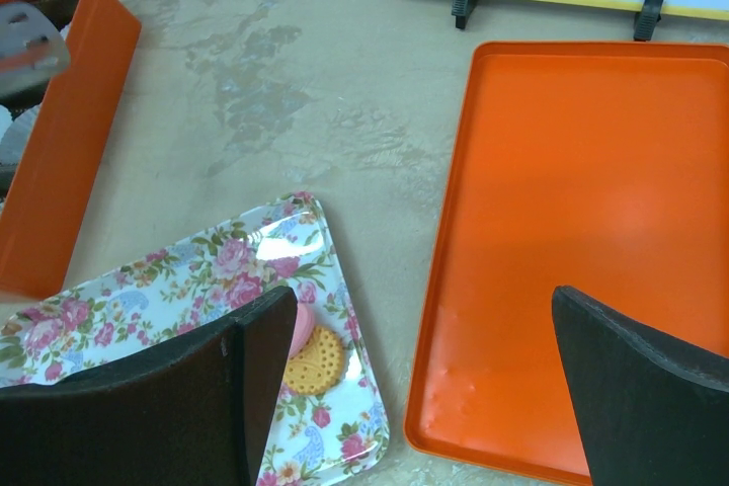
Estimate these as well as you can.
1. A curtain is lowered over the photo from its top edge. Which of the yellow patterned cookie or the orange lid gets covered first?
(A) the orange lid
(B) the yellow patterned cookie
A
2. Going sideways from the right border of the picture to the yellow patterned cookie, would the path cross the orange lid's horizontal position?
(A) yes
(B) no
A
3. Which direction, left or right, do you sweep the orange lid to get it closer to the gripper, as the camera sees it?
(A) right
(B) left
B
